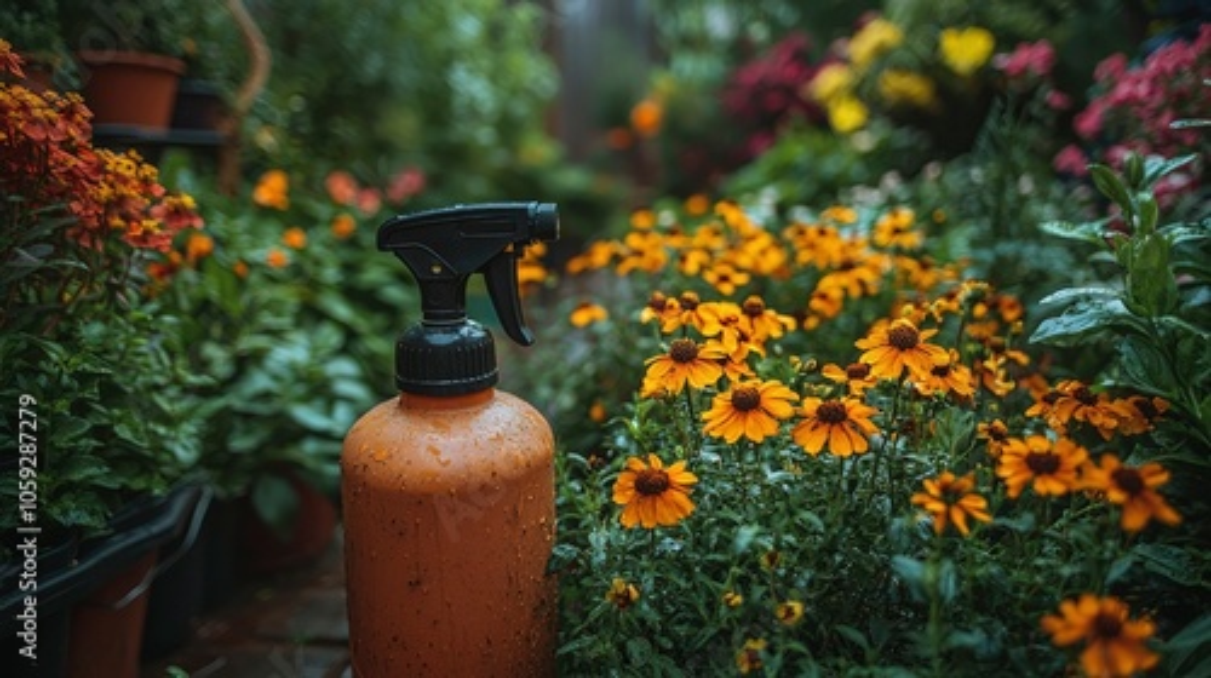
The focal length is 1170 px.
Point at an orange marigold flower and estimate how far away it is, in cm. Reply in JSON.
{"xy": [749, 410], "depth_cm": 61.0}
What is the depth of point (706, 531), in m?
0.64
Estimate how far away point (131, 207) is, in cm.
75.0
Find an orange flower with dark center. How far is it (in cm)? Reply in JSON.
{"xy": [1132, 490], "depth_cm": 52.2}
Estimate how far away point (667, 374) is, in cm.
64.1
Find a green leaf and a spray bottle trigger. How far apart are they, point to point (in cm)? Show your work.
Green leaf: pixel (1083, 323), depth ≈ 67.1 cm
Spray bottle trigger: pixel (507, 294), depth ≈ 68.4 cm
Gap in the image plane ≈ 33.3 cm
Depth gap = 68.4 - 67.1 = 1.3 cm
Distance = sqrt(gap in the image plane^2 + depth gap^2) = sqrt(33.3^2 + 1.3^2) = 33.3 cm
